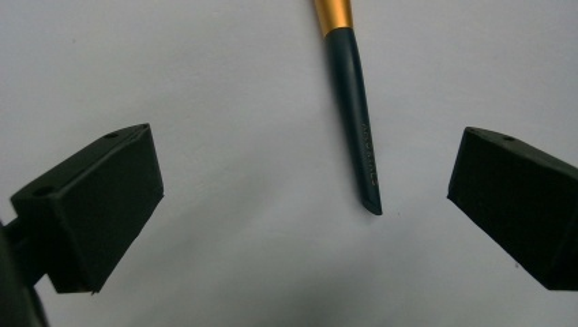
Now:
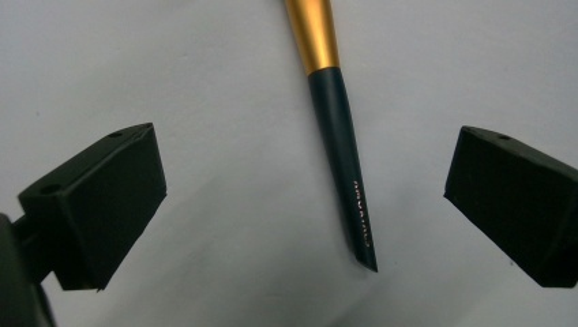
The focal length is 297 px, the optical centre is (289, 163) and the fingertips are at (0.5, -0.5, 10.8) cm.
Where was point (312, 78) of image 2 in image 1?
[329, 38]
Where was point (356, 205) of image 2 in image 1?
[364, 145]
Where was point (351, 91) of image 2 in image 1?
[362, 56]
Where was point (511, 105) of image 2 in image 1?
[502, 88]
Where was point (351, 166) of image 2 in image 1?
[360, 110]
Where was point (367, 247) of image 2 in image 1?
[373, 185]
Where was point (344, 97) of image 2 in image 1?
[356, 57]
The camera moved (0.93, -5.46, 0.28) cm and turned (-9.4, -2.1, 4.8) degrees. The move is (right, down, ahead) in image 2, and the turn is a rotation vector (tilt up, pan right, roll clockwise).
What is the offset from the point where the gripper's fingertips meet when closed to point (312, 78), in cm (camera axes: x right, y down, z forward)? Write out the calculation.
In image 1: (329, 38)
Lens distortion: small
Corrected for the turn = (329, 38) rotated by (9.4, 2.1, -4.8) degrees = (330, -29)
Parallax in y = -29 - 78 = -107 px
Pixels from centre = -29 - 163 = -192 px
Depth = (focal length * move down - pixels from centre * move ahead) / parallax = (297 * (-5.46) - (-192) * 0.28) / (-107) = (-1621.62 - (-53.76)) / (-107) = -1567.86 / (-107) = 14.7 cm
Right of the camera = (x - centre x) * depth / focal length = (312 - 289) * 14.7 / 297 = 1.1 cm
Down from the camera = (y - centre y) * depth / focal length = (78 - 163) * 14.7 / 297 = -4.2 cm
Offset = (right, down, depth) - fingertips = (1.1, -4.2, 14.7) - (0.5, -0.5, 10.8) = (0.6, -3.7, 3.9) cm
Between the fingers? no
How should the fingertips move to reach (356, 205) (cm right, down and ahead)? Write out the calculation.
In image 1: (364, 145)
Lens distortion: small
Corrected for the turn = (364, 145) rotated by (9.4, 2.1, -4.8) degrees = (374, 88)
Parallax in y = 88 - 205 = -117 px
Pixels from centre = 88 - 163 = -75 px
Depth = (focal length * move down - pixels from centre * move ahead) / parallax = (297 * (-5.46) - (-75) * 0.28) / (-117) = (-1621.62 - (-21)) / (-117) = -1600.62 / (-117) = 13.7 cm
Right of the camera = (x - centre x) * depth / focal length = (356 - 289) * 13.7 / 297 = 3.1 cm
Down from the camera = (y - centre y) * depth / focal length = (205 - 163) * 13.7 / 297 = 1.9 cm
Offset = (right, down, depth) - fingertips = (3.1, 1.9, 13.7) - (0.5, -0.5, 10.8) = (2.6, 2.4, 2.9) cm
Between the fingers? no
